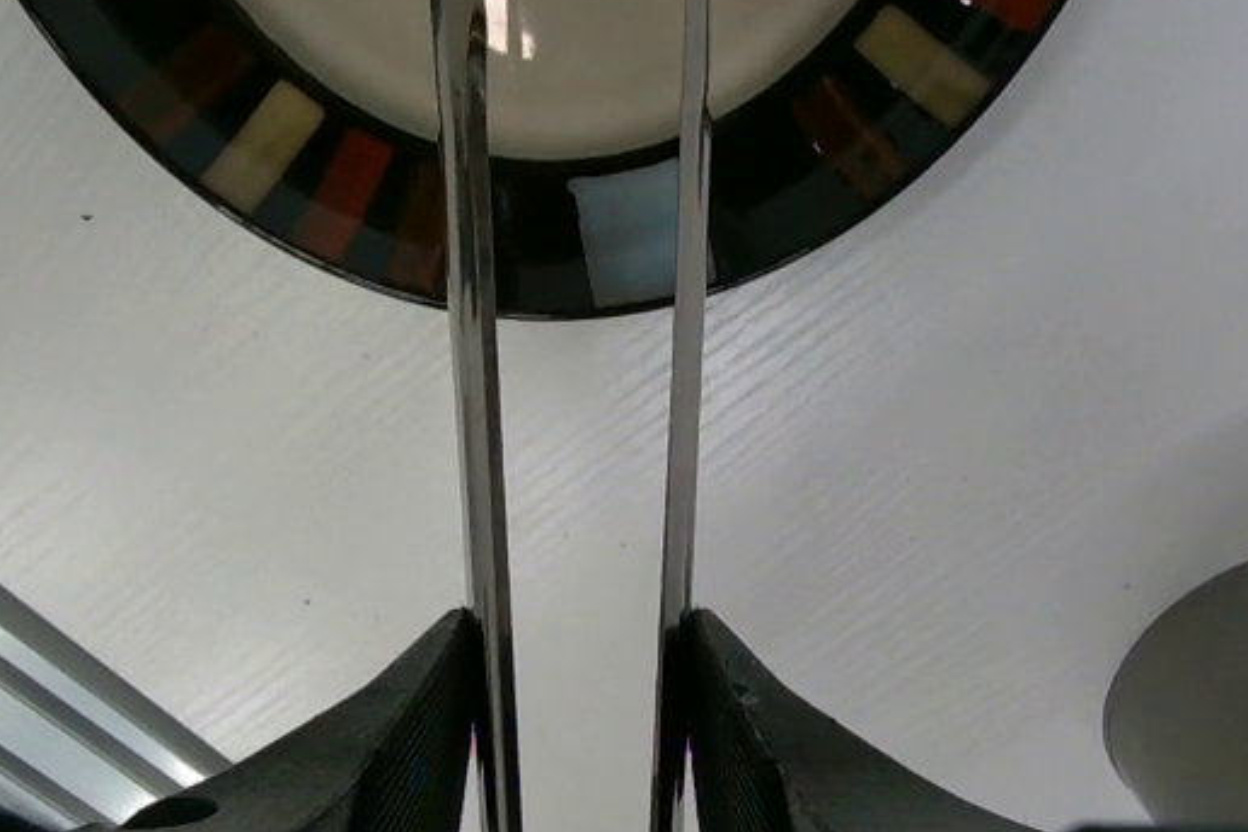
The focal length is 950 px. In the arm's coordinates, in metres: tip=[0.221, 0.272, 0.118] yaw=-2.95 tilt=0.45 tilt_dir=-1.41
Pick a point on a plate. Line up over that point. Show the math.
Plate: pixel (252, 37)
Going straight down, the gripper lands at: (573, 403)
Offset right in the picture ≈ -0.066 m
Offset up in the picture ≈ 0.084 m
Picture right, in the arm's axes = (cos(yaw), sin(yaw)) = (cos(-2.95), sin(-2.95)) = (-0.982, -0.190)
Picture up, in the arm's axes = (-sin(yaw), cos(yaw)) = (0.190, -0.982)
Move = offset right × picture right + offset up × picture up = -0.066 × (-0.982, -0.190) + 0.084 × (0.190, -0.982) = (0.081, -0.070) m
New position = tip + move = (0.221, 0.272) + (0.081, -0.070) = (0.302, 0.202) m
Distance to move = √(0.081² + (-0.070)²) = 0.107 m
Lined up before the move (within 0.02 m)? 0.107 ≥ 0.02, so no
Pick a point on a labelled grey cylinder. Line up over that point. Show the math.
Labelled grey cylinder: pixel (1241, 697)
Going straight down, the gripper lands at: (573, 403)
Offset right in the picture ≈ 0.173 m
Offset up in the picture ≈ -0.065 m
Picture right, in the arm's axes = (cos(yaw), sin(yaw)) = (cos(-2.95), sin(-2.95)) = (-0.982, -0.190)
Picture up, in the arm's axes = (-sin(yaw), cos(yaw)) = (0.190, -0.982)
Move = offset right × picture right + offset up × picture up = 0.173 × (-0.982, -0.190) + (-0.065) × (0.190, -0.982) = (-0.182, 0.031) m
New position = tip + move = (0.221, 0.272) + (-0.182, 0.031) = (0.039, 0.303) m
Distance to move = √((-0.182)² + 0.031²) = 0.185 m
Lined up before the move (within 0.02 m)? 0.185 ≥ 0.02, so no
